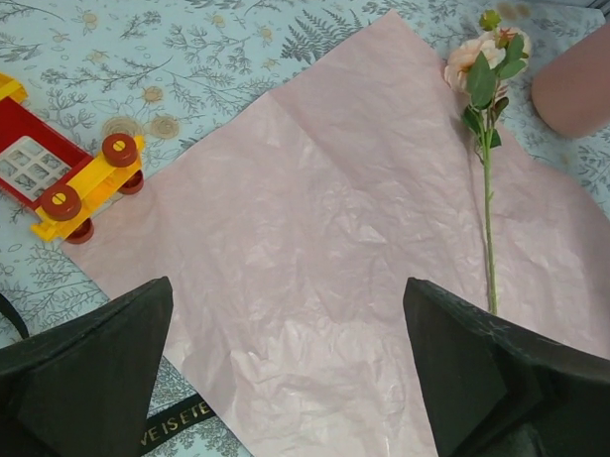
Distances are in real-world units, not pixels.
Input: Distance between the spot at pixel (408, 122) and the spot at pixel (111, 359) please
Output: Close to 20.1 inches.
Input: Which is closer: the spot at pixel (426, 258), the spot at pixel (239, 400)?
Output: It looks like the spot at pixel (239, 400) is nearer.
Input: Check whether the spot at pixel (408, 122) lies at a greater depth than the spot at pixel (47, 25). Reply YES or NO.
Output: YES
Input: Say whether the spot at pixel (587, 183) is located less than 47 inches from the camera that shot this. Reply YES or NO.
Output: YES
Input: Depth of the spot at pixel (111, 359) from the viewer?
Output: Its depth is about 3.9 inches.
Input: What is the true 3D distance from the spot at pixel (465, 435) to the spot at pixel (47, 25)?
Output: Just about 20.0 inches.
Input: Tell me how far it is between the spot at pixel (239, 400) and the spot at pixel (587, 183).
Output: Close to 23.0 inches.
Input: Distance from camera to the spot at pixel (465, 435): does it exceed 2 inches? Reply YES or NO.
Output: YES
